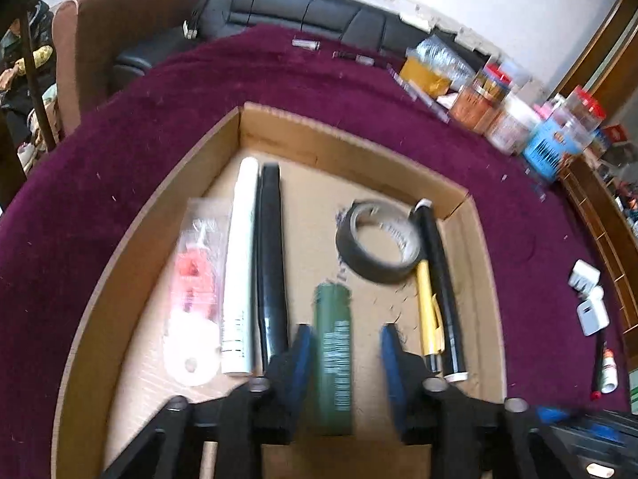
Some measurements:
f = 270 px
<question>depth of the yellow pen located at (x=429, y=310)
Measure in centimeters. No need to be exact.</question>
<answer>About 17cm.</answer>
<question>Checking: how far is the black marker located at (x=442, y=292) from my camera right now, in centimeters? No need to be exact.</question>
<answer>Approximately 18cm.</answer>
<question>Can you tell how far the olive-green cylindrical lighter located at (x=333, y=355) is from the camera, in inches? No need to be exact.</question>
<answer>5in.</answer>
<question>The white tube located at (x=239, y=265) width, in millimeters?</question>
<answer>15mm, roughly.</answer>
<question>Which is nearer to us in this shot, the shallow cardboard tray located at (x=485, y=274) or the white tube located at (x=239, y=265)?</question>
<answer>The white tube is nearer.</answer>
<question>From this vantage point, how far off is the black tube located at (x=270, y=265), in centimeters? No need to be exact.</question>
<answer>It's 14cm away.</answer>
